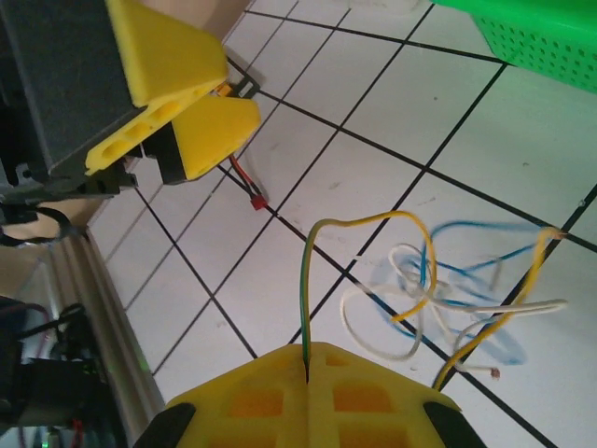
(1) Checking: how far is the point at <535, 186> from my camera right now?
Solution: Approx. 9.1 inches.
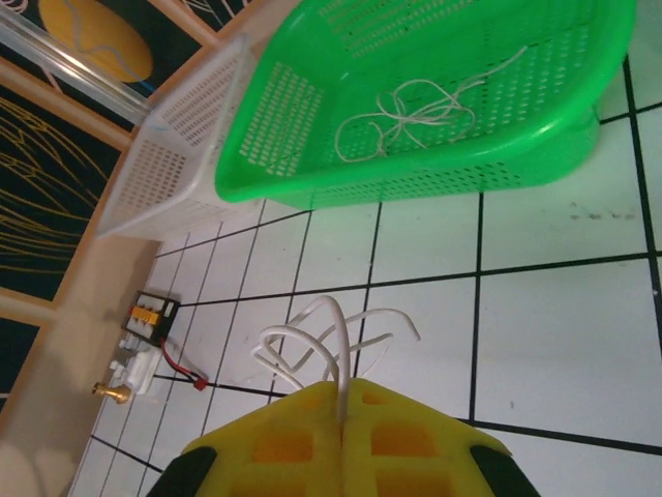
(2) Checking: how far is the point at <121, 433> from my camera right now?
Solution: Approx. 22.1 inches.
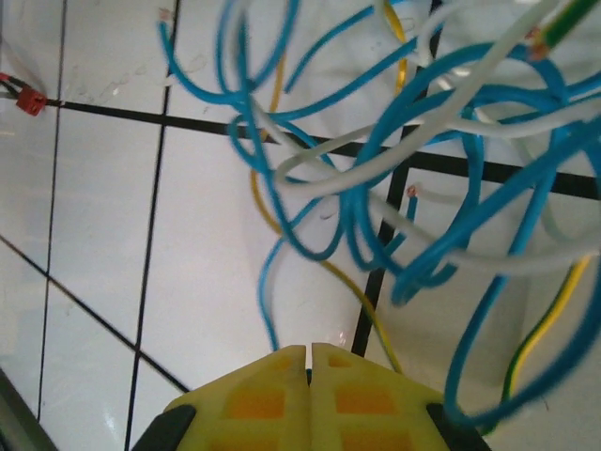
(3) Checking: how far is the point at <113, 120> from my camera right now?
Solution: Approx. 6.6 inches.
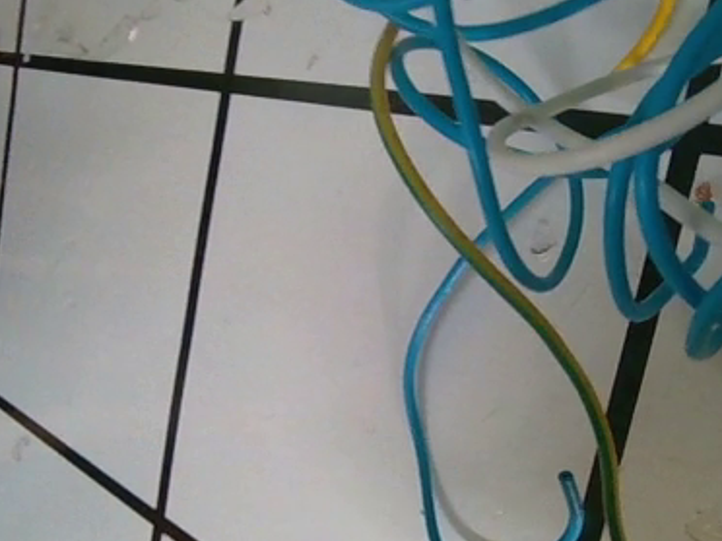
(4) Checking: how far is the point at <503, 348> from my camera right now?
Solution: Approx. 4.6 inches.
